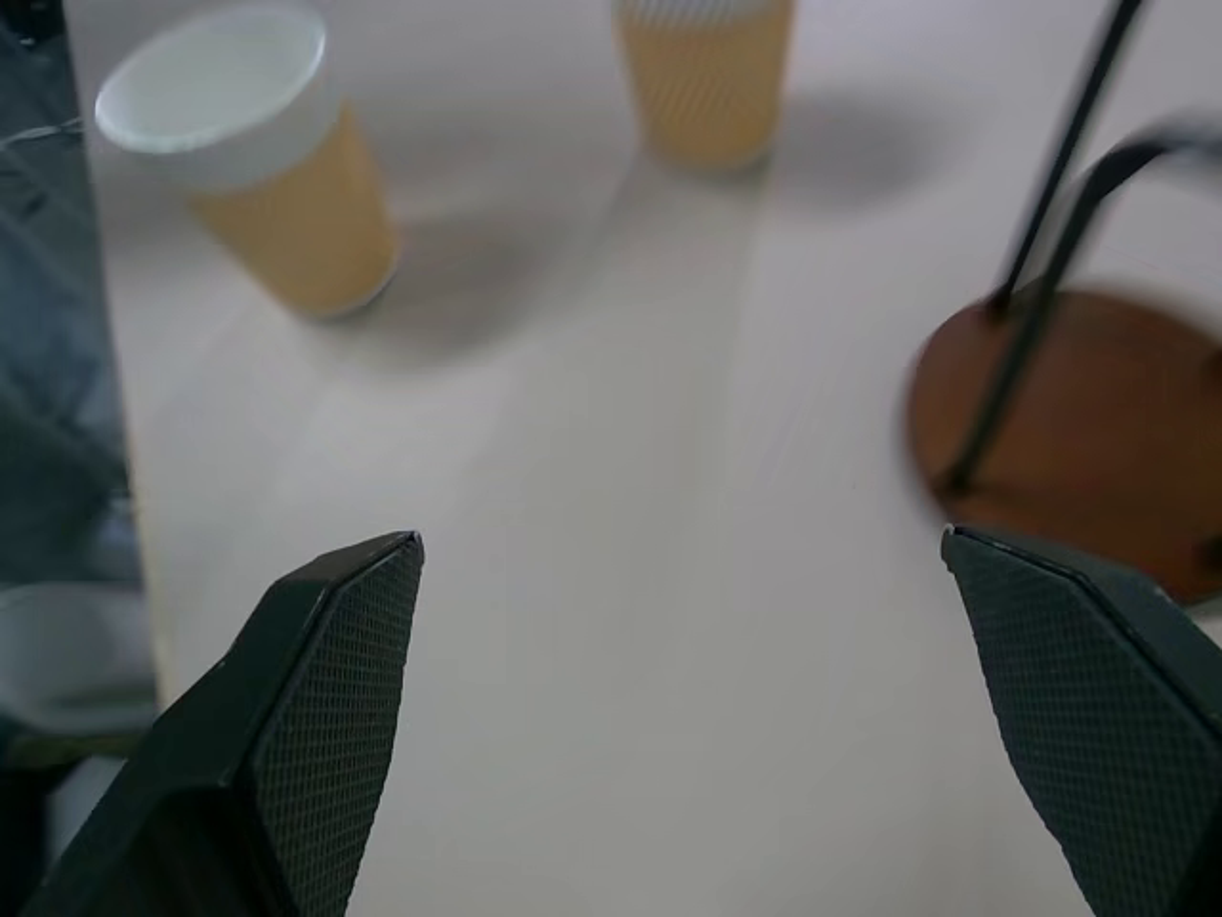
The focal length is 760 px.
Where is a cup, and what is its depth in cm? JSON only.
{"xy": [226, 151], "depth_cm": 22.2}
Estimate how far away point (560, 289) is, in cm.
28.4
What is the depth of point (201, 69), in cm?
25.4
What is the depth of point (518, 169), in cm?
31.8
